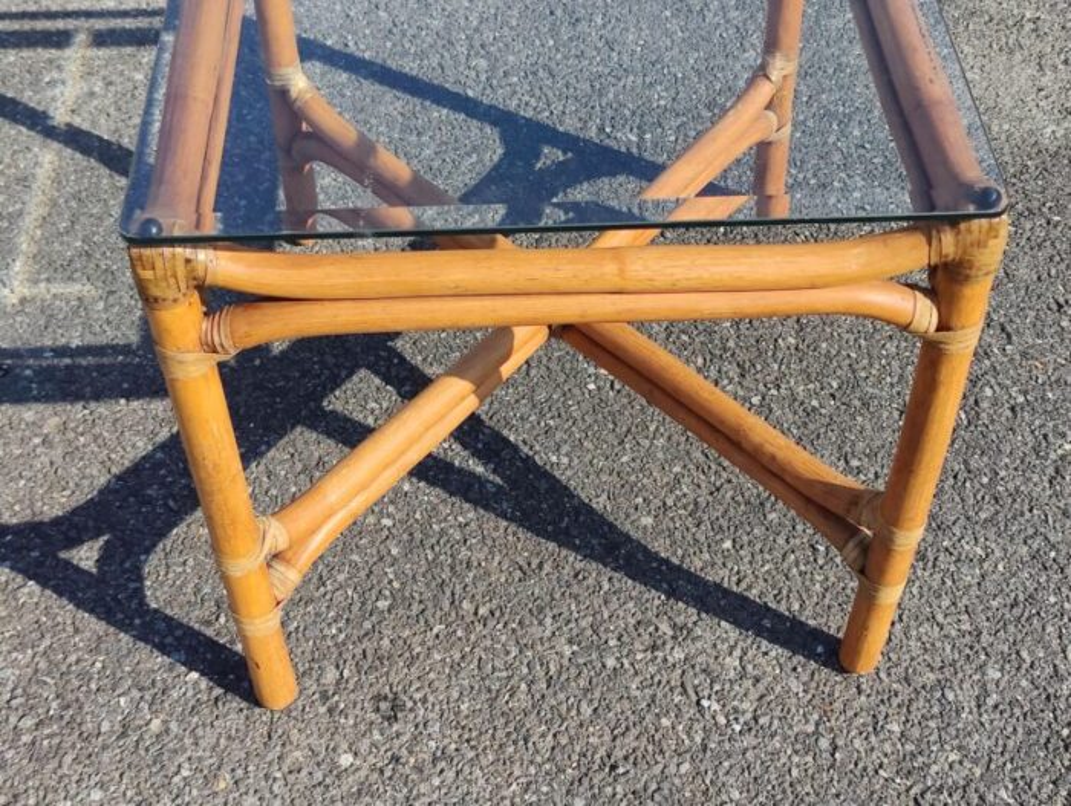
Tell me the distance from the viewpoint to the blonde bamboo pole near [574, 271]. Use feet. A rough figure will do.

Roughly 5ft.

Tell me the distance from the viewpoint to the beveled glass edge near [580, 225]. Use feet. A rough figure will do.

Roughly 5ft.

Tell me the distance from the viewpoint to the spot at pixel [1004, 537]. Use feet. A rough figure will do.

Roughly 6ft.

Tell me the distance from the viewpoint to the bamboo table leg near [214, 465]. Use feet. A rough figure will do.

Roughly 5ft.

